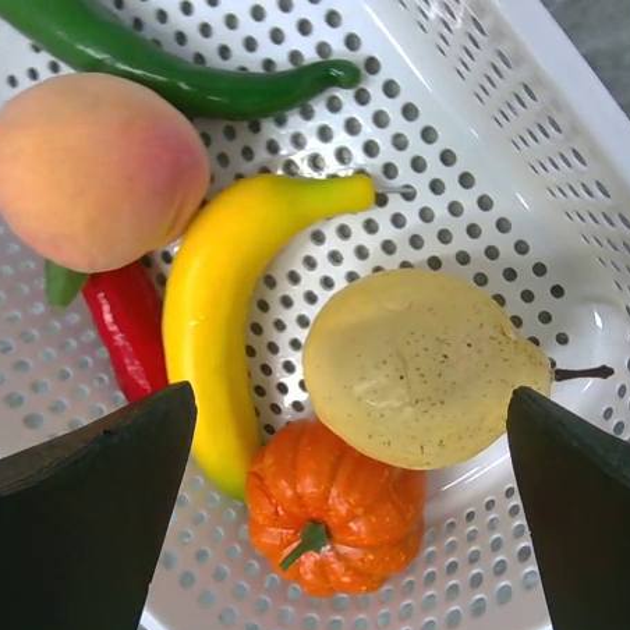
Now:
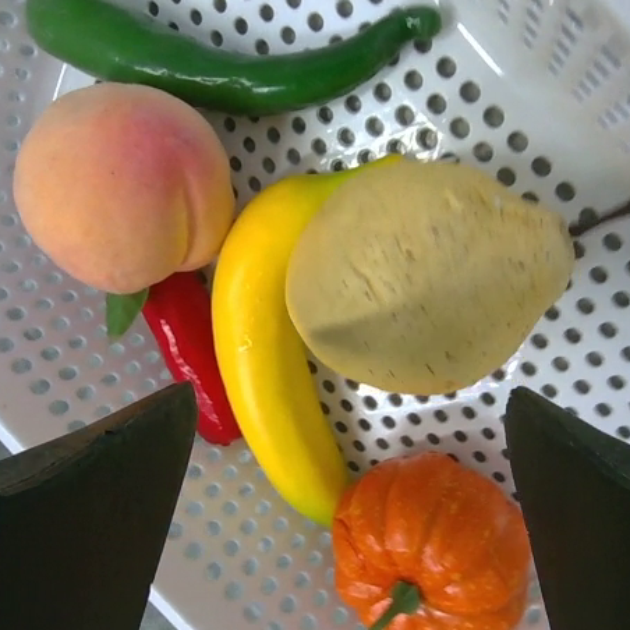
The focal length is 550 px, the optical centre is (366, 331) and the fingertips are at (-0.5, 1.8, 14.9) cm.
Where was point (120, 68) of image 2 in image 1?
[64, 45]
